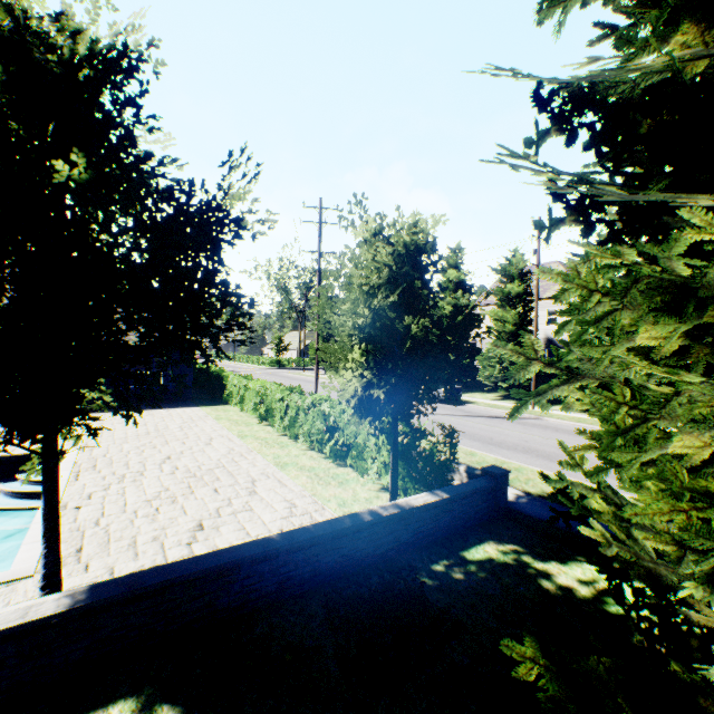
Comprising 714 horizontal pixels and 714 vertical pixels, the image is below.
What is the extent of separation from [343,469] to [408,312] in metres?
5.69

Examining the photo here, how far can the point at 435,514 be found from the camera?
259 inches

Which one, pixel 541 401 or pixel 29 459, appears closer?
pixel 541 401

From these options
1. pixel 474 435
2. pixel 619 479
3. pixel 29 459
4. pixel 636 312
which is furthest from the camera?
pixel 474 435

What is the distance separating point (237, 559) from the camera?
455cm

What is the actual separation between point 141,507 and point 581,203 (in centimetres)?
912

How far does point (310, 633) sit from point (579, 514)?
3.44 m

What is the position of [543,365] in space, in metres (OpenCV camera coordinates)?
(1.54, 0.07, 2.94)

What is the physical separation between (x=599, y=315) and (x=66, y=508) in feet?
32.4

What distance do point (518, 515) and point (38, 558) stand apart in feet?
28.3

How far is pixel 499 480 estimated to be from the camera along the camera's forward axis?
7.56 m

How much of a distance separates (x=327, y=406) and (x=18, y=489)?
890cm

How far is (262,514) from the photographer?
7418 mm

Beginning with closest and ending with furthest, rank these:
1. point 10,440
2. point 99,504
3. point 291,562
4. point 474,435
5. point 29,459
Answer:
point 10,440 → point 291,562 → point 99,504 → point 29,459 → point 474,435

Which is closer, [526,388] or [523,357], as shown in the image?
[523,357]

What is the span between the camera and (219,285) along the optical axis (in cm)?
516

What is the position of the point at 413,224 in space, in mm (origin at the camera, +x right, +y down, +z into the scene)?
(970, -2275, 6145)

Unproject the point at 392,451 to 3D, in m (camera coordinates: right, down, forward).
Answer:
(0.74, 1.97, 7.47)

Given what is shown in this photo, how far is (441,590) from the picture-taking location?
5.21 meters

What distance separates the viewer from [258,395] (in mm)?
17438

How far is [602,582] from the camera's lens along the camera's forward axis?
5.48 metres

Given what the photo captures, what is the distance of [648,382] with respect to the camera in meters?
2.69

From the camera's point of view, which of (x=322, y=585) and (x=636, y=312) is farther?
(x=322, y=585)
